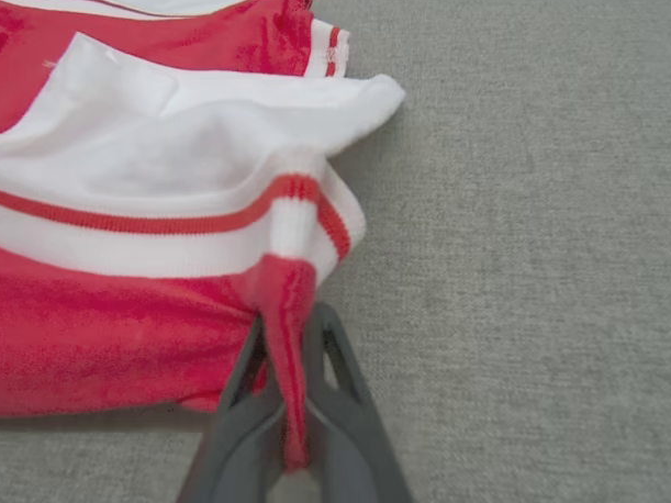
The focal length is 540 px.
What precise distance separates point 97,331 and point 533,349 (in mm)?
98

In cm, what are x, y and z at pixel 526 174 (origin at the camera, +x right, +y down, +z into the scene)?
(5.8, -2.4, 17.0)

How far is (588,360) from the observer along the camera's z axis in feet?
0.42

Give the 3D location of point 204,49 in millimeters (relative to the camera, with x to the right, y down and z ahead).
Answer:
(-53, -81, 212)

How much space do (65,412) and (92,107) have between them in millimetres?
86

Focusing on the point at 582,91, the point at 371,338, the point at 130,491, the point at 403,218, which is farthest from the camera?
the point at 582,91

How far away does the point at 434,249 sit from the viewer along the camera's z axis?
151 mm

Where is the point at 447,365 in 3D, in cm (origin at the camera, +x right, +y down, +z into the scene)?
(2.5, 2.6, 12.9)

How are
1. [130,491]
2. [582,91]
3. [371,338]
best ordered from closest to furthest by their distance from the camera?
1. [130,491]
2. [371,338]
3. [582,91]

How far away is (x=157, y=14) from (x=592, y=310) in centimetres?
21.8

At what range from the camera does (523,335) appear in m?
0.13

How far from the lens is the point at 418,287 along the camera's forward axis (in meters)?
0.14

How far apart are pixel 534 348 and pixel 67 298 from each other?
0.351 ft

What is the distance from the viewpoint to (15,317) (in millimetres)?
116

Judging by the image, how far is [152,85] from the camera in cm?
16.3

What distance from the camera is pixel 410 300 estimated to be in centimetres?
14.0

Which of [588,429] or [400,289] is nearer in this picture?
[588,429]

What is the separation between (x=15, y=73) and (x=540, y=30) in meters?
0.22

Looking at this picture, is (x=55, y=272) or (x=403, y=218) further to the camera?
(x=403, y=218)

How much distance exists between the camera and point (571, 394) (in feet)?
0.41

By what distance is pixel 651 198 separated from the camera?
0.532 feet

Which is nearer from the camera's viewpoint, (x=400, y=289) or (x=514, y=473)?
(x=514, y=473)
